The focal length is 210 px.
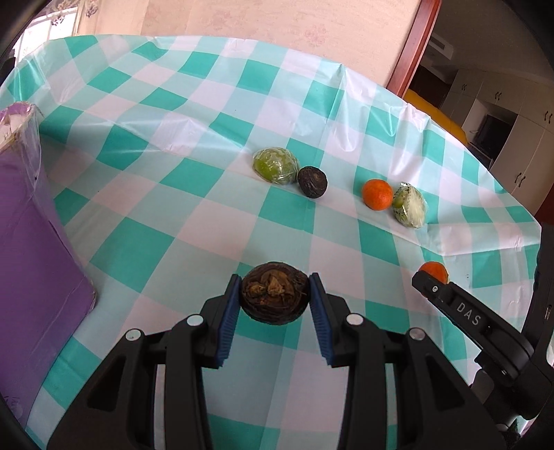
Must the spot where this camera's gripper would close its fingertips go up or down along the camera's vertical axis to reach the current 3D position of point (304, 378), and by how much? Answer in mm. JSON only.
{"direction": "down", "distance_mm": 64}

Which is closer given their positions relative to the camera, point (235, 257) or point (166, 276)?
point (166, 276)

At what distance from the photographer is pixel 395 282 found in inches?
7.71

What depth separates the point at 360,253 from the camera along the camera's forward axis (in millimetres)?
211

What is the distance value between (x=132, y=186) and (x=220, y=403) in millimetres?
212

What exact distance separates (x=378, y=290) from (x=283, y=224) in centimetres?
11.4

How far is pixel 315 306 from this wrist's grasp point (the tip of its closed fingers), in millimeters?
41

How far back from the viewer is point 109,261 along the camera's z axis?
0.415 ft

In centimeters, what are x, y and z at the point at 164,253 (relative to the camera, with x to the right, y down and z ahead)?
(-8.7, 2.0, 15.0)

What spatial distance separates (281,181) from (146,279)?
18.2 cm

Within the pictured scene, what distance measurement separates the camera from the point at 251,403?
0.310 ft

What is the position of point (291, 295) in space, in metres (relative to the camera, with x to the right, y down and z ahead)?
(0.007, 0.034, 0.103)

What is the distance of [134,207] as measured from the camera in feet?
0.556

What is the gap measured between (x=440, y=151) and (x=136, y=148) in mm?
480

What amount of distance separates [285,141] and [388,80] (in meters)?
0.523

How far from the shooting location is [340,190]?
291 millimetres

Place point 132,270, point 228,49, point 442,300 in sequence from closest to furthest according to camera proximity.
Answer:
1. point 442,300
2. point 132,270
3. point 228,49

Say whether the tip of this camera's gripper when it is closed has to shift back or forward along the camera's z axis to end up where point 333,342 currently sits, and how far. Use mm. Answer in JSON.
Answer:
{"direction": "back", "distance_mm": 63}

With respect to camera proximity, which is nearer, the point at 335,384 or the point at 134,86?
the point at 335,384

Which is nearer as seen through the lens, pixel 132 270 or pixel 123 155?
pixel 132 270

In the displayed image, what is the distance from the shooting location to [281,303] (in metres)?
0.101

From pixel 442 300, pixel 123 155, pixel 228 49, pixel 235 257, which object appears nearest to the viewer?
pixel 442 300

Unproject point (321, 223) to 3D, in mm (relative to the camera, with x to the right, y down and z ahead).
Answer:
(48, -4, 225)

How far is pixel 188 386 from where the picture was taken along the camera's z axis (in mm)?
44

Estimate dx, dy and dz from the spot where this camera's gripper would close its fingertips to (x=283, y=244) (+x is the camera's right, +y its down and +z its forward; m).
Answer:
(0.007, -0.020, 0.060)

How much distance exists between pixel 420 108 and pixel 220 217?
54.97 inches

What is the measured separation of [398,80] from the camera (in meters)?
0.475
